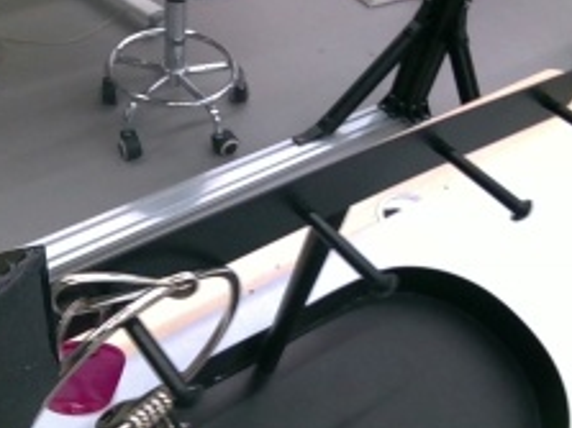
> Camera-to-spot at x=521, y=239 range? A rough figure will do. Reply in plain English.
About 0.45 m.
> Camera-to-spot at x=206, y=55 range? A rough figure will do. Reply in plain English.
About 1.59 m.
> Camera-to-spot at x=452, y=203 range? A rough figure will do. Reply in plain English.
About 0.46 m.
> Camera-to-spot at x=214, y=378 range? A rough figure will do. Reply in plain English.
About 0.32 m.
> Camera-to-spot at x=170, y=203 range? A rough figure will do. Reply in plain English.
About 1.26 m.
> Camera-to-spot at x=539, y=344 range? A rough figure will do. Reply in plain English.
About 0.35 m.
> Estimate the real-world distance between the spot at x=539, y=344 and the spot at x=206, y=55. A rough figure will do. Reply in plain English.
About 1.40 m apart.
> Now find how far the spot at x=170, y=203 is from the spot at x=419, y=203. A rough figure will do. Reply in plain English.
Estimated: 0.88 m.
